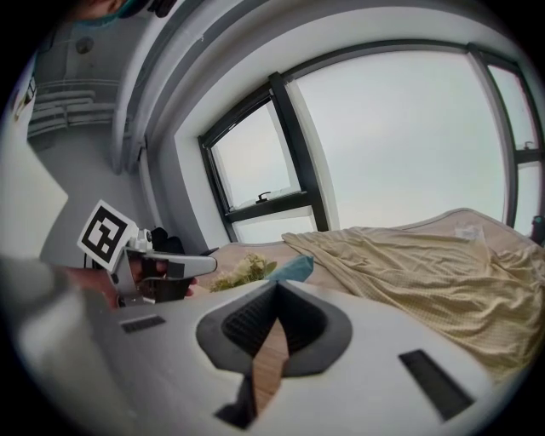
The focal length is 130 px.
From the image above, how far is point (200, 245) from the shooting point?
1107mm

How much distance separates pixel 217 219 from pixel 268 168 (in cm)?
67.8

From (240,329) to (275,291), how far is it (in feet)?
0.138

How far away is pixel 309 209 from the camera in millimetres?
873

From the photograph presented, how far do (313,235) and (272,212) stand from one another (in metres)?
0.519

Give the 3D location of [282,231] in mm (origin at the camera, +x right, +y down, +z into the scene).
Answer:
(57, 129, 1059)

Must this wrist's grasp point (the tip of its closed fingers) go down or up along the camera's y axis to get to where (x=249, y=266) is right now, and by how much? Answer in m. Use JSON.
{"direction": "down", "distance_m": 0.096}

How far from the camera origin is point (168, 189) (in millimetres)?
1179

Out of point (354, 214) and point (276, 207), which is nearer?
point (354, 214)

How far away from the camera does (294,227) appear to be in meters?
0.998

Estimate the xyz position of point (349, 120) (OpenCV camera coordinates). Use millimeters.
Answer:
(456, -586, 618)

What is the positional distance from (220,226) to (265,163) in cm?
72.5

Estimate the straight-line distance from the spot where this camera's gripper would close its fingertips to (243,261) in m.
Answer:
0.285

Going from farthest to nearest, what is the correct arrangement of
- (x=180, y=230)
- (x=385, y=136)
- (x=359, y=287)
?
(x=180, y=230), (x=385, y=136), (x=359, y=287)

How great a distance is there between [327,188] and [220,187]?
963mm

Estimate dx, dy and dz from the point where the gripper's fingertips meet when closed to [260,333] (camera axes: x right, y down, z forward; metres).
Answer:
(-0.004, 0.034, -0.032)

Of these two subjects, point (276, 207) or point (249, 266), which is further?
point (276, 207)

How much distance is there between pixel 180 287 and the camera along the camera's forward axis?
0.130 metres

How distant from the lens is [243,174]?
3.596ft

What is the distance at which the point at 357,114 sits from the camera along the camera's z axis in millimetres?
583

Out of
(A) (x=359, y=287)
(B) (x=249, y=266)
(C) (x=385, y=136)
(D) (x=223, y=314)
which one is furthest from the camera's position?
(C) (x=385, y=136)

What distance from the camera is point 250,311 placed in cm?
7.0

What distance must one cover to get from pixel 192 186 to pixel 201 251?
24.54 inches

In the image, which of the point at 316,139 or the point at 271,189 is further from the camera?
the point at 271,189

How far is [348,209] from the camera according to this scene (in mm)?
786

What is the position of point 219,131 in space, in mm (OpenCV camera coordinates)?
(-503, -756, 978)

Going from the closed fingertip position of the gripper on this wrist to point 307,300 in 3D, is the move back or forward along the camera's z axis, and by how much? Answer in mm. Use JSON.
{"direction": "back", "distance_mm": 36}
